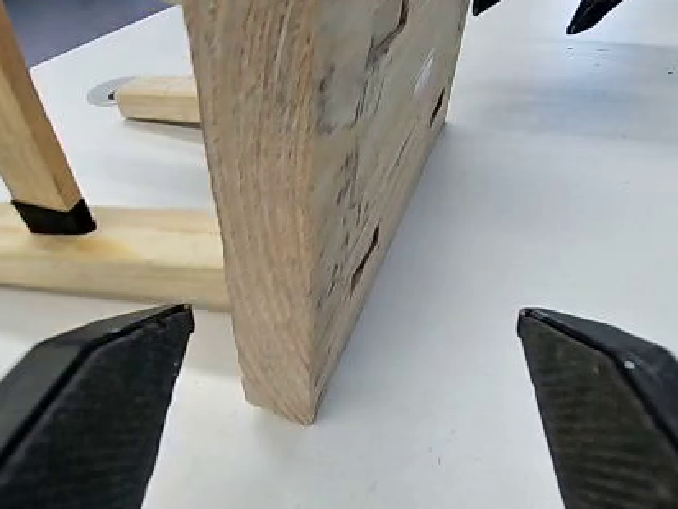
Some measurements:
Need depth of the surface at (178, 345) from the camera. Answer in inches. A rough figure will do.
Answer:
4 inches
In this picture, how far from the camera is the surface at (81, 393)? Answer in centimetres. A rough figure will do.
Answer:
7 centimetres
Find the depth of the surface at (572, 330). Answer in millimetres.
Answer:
82 millimetres
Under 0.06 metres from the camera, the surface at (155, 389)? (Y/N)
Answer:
N
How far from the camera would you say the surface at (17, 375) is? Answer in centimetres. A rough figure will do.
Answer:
7 centimetres
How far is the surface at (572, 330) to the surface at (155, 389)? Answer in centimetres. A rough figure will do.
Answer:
7 centimetres
